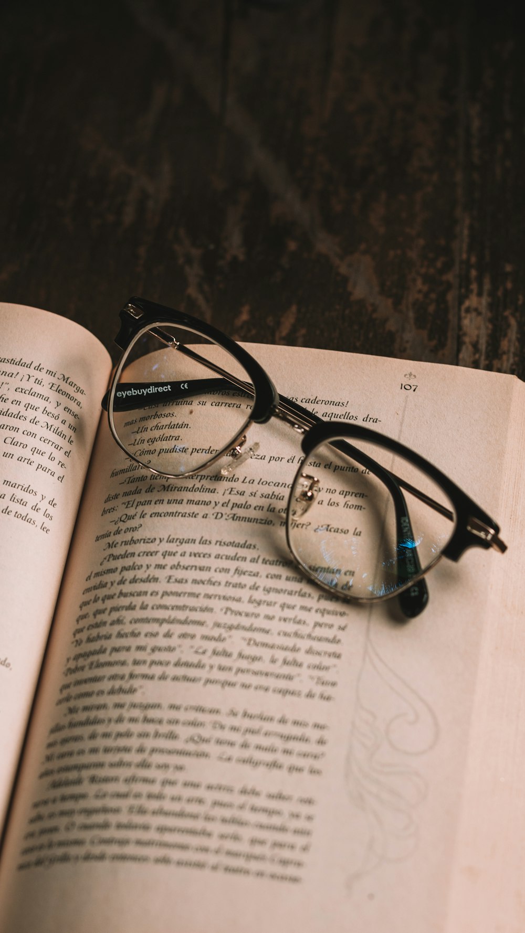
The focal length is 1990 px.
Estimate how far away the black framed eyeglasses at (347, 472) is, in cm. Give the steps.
Opposite edges: (126, 302), (502, 551)
Real span ≈ 13.2 cm
Span in pixels = √((502 − 126)² + (551 − 302)²) = 451 px
Depth = focal length × real span ÷ span in pixels = 1990 × 13.2 ÷ 451 = 58.2 cm
